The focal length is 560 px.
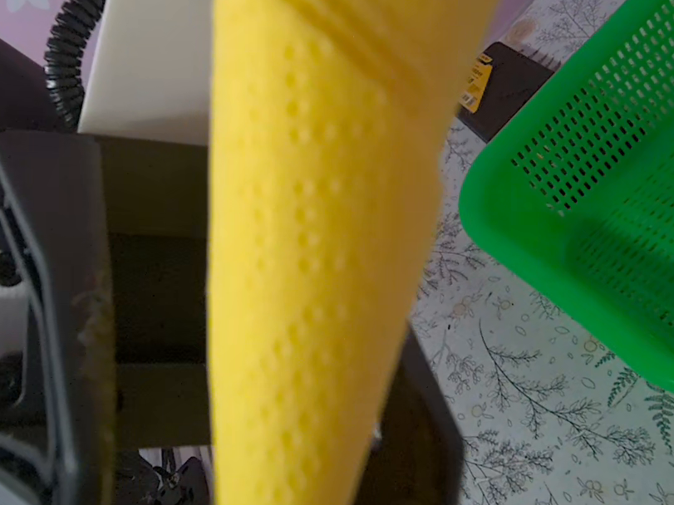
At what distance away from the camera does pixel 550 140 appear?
46.8 cm

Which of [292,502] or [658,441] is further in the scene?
[658,441]

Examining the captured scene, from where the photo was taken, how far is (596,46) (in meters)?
0.46

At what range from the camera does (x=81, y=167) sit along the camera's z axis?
0.309 feet

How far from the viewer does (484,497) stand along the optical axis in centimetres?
42.0

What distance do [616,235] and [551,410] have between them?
0.451ft

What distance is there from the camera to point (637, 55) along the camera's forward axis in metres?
0.46

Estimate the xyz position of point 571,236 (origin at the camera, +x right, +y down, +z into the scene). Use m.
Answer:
(0.185, -0.014, 0.484)

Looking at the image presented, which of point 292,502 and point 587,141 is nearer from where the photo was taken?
point 292,502

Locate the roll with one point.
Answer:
(320,251)

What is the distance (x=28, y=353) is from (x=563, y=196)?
45.5 centimetres

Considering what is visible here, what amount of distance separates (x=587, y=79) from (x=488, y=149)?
0.287 ft

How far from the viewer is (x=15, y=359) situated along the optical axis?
0.11 meters

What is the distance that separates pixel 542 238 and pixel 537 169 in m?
0.05

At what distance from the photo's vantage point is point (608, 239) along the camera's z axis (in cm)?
46.3

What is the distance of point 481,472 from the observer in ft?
1.41

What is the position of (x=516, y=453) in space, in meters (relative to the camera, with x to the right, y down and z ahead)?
(0.122, 0.131, 0.423)
